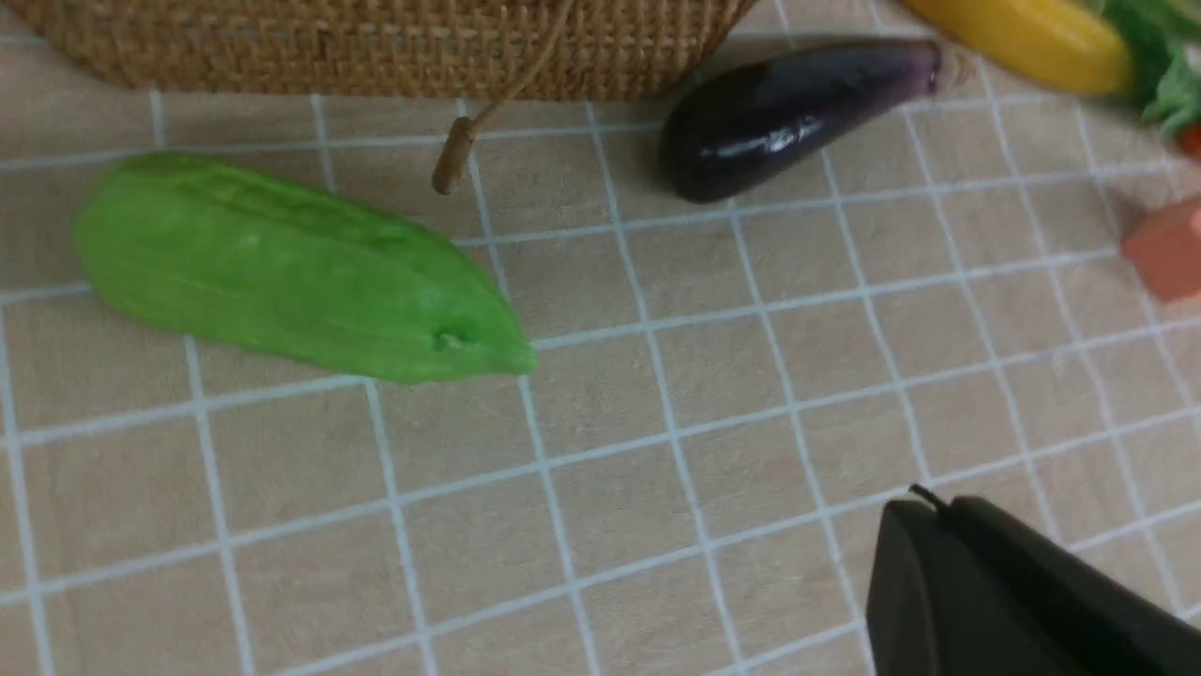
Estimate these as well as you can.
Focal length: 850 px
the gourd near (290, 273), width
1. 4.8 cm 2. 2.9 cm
1.
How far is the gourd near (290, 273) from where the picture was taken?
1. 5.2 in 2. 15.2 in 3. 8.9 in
3.
